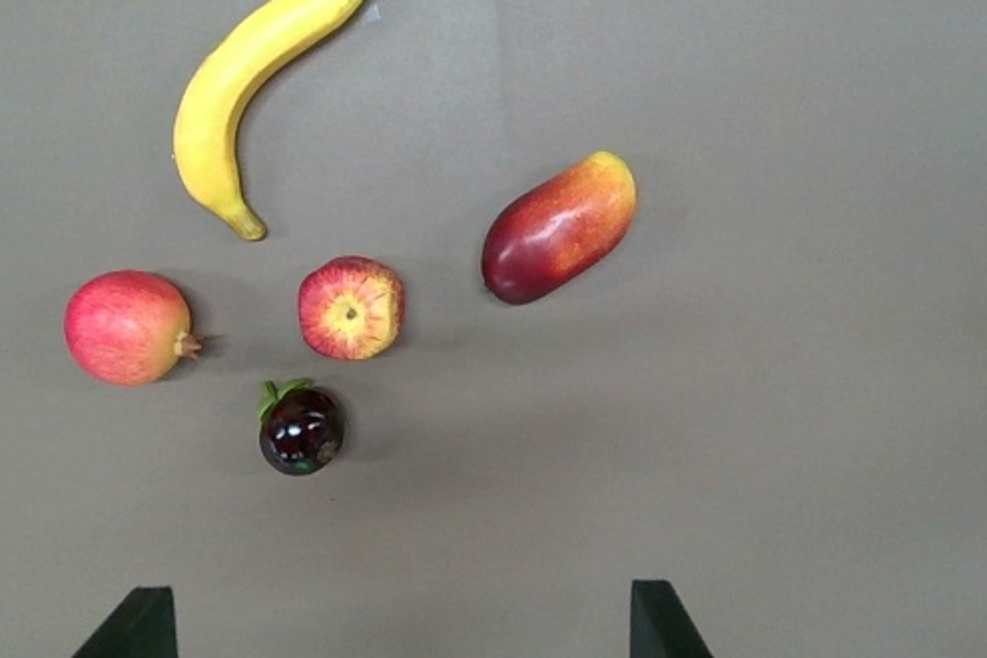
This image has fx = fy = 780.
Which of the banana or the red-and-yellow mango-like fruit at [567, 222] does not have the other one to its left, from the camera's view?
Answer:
the banana
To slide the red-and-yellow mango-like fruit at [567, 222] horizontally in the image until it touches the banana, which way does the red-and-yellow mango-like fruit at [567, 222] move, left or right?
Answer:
left
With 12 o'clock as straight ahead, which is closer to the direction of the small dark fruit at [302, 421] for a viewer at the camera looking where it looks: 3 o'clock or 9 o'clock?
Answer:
9 o'clock
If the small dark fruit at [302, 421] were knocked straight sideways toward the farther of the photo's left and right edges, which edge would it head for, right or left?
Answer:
right
